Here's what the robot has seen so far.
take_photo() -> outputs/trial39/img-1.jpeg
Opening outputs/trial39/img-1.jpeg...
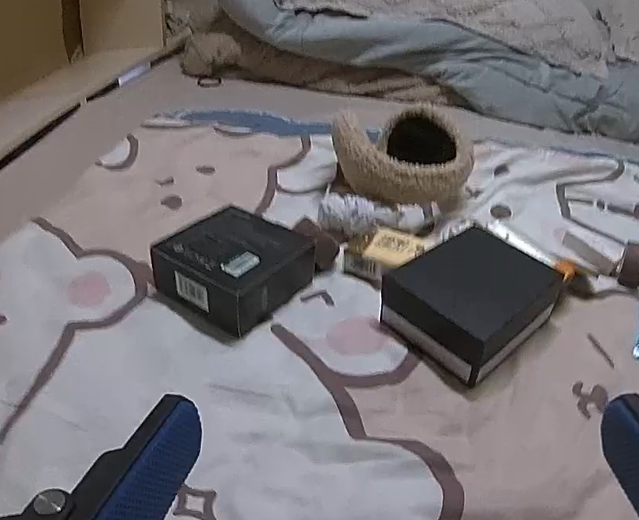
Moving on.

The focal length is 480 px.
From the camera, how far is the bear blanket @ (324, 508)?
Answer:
Around 23.7 cm.
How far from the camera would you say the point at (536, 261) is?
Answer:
About 35.6 cm.
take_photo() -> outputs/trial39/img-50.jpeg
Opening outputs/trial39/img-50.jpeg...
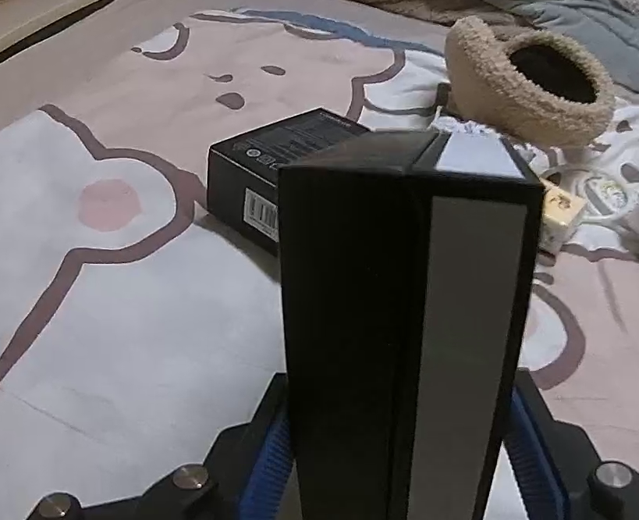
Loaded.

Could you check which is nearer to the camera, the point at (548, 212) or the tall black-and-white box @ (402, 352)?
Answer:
The tall black-and-white box @ (402, 352) sits closer.
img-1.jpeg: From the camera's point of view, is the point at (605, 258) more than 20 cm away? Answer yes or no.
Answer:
Yes.
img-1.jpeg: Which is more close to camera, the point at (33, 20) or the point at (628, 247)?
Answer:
the point at (628, 247)
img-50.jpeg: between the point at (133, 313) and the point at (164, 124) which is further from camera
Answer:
the point at (164, 124)
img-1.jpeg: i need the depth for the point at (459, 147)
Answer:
The camera is 47.8 cm from the point at (459, 147).
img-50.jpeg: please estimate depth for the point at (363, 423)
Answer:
Maybe 10.0 cm.
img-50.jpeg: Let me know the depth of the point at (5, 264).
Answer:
21.2 cm or so.
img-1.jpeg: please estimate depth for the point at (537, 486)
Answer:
It's roughly 23.9 cm from the lens.
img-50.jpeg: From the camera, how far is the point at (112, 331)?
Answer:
It's roughly 20.0 cm from the lens.
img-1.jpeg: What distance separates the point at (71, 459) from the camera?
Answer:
Around 24.9 cm.
